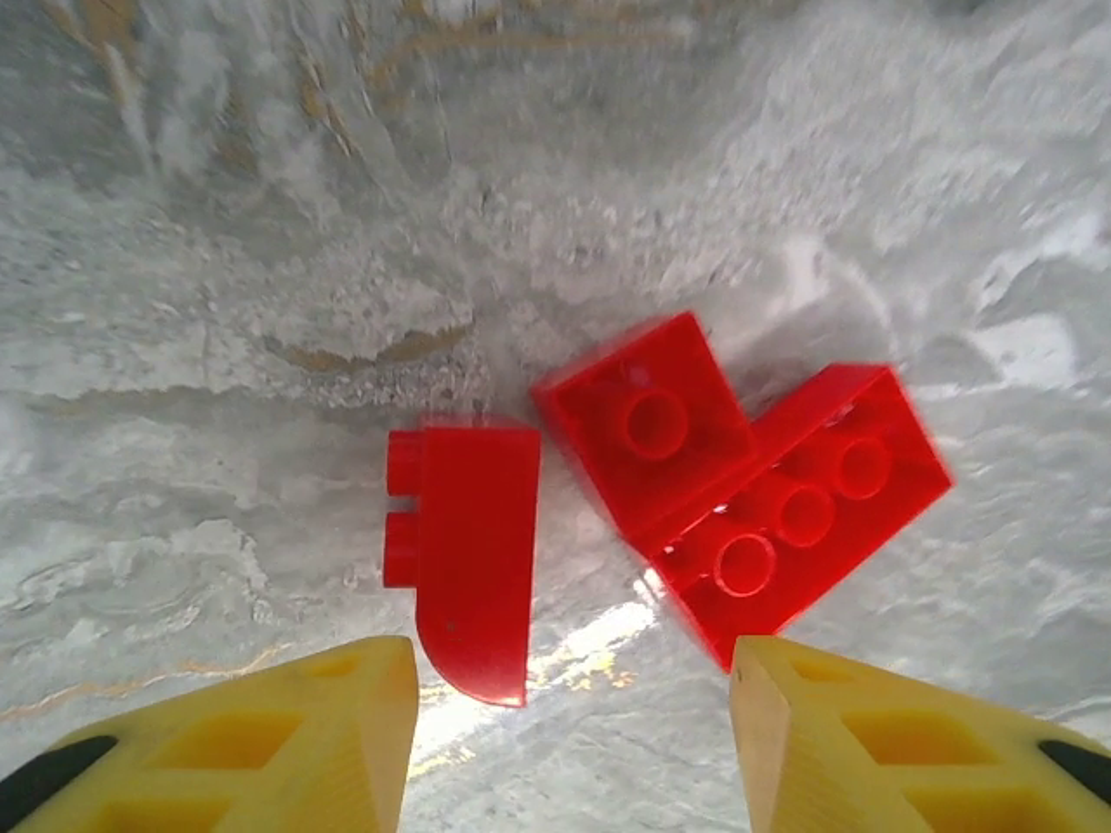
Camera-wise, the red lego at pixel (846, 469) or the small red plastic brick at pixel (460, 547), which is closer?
The nearer to the camera, of the red lego at pixel (846, 469) and the small red plastic brick at pixel (460, 547), is the small red plastic brick.
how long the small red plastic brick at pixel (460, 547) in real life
In the real world, the longest dimension of the small red plastic brick at pixel (460, 547) is about 1.7 in.
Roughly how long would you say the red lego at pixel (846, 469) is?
Lengthwise, the red lego at pixel (846, 469) comes in at around 2.4 in.
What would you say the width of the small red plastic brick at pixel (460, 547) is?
From the image, the width of the small red plastic brick at pixel (460, 547) is estimated at 0.9 in.
